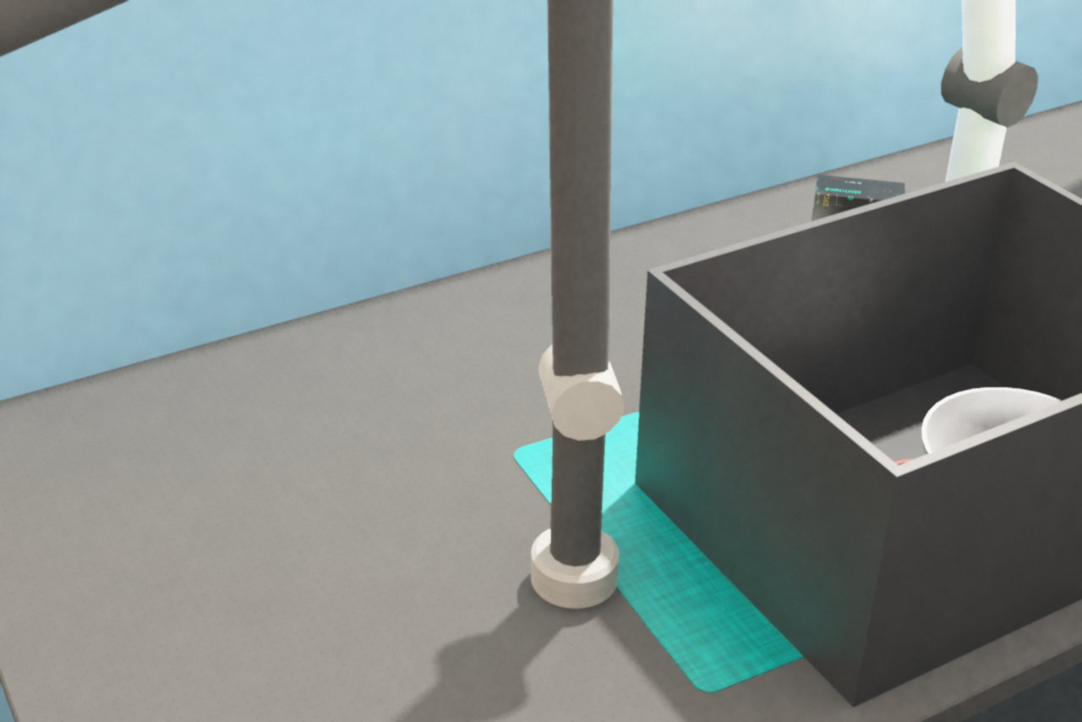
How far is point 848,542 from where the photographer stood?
1.042 meters

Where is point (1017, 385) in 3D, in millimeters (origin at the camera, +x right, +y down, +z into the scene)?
(456, 23, 1416)

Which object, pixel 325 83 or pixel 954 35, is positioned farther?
pixel 954 35

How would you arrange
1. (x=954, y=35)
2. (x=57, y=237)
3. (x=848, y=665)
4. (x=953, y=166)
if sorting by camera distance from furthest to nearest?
(x=954, y=35) > (x=953, y=166) > (x=57, y=237) > (x=848, y=665)

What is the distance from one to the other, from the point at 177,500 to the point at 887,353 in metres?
0.661

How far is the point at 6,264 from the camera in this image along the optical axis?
1337mm

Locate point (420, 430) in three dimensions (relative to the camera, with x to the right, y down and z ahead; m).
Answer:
(-0.112, 0.065, 1.372)

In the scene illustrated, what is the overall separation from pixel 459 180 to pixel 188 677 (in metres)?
0.632

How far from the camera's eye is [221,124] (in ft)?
4.509

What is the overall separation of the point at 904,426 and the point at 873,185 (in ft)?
0.778

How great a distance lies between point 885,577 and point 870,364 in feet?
1.280

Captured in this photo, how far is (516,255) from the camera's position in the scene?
163.3cm

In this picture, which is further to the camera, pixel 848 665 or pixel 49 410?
pixel 49 410

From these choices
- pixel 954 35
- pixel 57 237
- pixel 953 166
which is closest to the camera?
pixel 57 237

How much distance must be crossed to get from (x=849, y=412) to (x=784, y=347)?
13.3cm

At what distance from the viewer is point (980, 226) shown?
1360 millimetres

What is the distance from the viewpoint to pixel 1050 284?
1.342 m

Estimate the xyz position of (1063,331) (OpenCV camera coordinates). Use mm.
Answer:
(475, -27, 1343)

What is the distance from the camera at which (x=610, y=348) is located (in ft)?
4.880

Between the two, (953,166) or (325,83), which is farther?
(953,166)

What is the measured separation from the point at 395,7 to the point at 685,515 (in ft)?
1.827

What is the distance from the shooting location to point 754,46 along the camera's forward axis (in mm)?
1654

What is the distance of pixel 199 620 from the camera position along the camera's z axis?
1.165m
